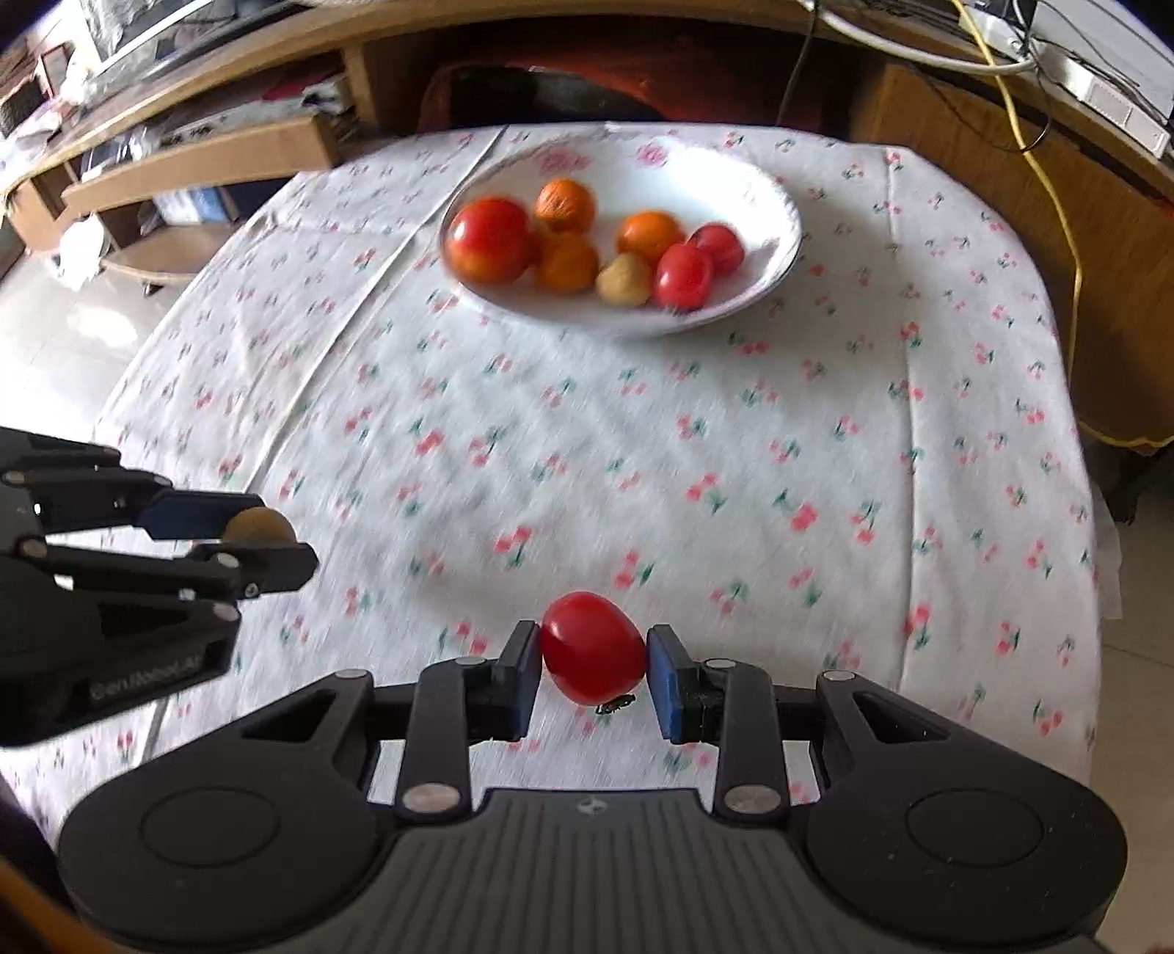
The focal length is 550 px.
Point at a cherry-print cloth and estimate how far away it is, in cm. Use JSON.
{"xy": [841, 475], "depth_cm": 21.1}
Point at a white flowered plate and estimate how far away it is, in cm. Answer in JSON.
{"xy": [629, 170], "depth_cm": 29.1}
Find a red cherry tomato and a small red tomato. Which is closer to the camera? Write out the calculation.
Red cherry tomato: at (593, 650), depth ≈ 13.5 cm
Small red tomato: at (682, 282), depth ≈ 22.3 cm
Comparison: 13.5 < 22.3
Closer to the camera: red cherry tomato
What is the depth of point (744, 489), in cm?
21.1
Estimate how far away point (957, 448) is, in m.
0.210
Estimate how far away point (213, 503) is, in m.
0.164
